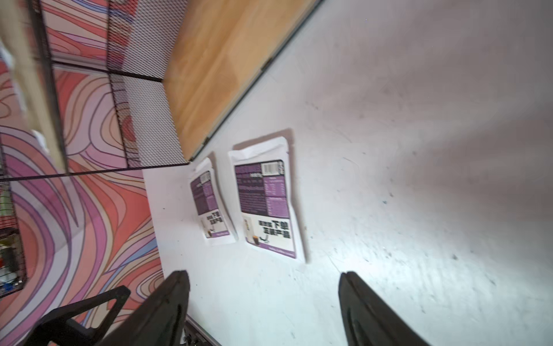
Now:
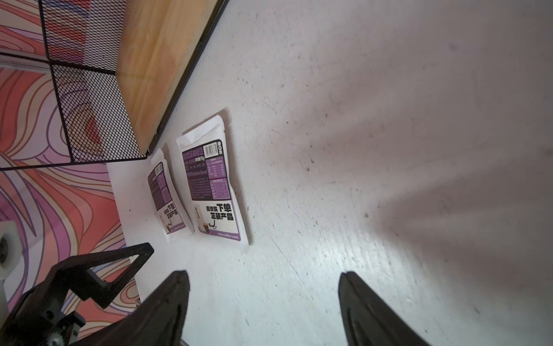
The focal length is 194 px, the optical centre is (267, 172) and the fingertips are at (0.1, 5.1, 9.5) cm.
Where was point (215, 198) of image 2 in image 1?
[271, 215]
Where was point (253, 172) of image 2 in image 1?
[316, 195]
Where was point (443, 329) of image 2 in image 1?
out of view
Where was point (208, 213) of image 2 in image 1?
[260, 227]
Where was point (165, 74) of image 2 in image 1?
[223, 90]
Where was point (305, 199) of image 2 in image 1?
[378, 230]
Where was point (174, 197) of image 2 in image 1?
[220, 205]
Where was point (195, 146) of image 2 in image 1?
[251, 162]
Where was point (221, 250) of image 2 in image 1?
[269, 263]
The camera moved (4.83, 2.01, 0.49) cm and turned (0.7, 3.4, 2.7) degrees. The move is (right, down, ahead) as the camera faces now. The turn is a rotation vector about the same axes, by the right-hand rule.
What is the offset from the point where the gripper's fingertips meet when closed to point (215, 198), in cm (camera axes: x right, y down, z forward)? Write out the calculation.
Same point in image 1: (271, 215)
Lens distortion: small
Without the rotation = (271, 215) rotated by (-0.7, -3.4, -2.7) degrees = (262, 218)
Disparity in x = 262 − 215 = 47 px
Pixels from centre = 262 − 267 = -5 px
Depth = (focal length × move right − pixels from centre × move ahead) / disparity = (194 × 4.83 − (-5) × 0.49) / 47 = (937.02 − (-2.45)) / 47 = 939.47 / 47 = 20.0 cm
Right of the camera ≈ -5.4 cm
Down from the camera ≈ 2.5 cm
Offset = (right, down, depth) − fingertips = (-5.4, 2.5, 20.0) − (0.1, 5.1, 9.5) = (-5.5, -2.6, 10.5) cm
Between the fingers? no
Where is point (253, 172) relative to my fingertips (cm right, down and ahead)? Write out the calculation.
Same point in image 1: (316, 195)
Lens distortion: small
Without the rotation = (316, 195) rotated by (-0.7, -3.4, -2.7) degrees = (305, 195)
Disparity in x = 305 − 253 = 52 px
Pixels from centre = 305 − 267 = 38 px
Depth = (focal length × move right − pixels from centre × move ahead) / disparity = (194 × 4.83 − 38 × 0.49) / 52 = (937.02 − 18.62) / 52 = 918.4 / 52 = 17.7 cm
Right of the camera = (x − centre x) × depth / focal length = (253 − 267) × 17.7 / 194 = -1.3 cm
Down from the camera = (y − centre y) × depth / focal length = (172 − 172) × 17.7 / 194 = 0.0 cm
Offset = (right, down, depth) − fingertips = (-1.3, 0.0, 17.7) − (0.1, 5.1, 9.5) = (-1.4, -5.1, 8.2) cm
Between the fingers? no
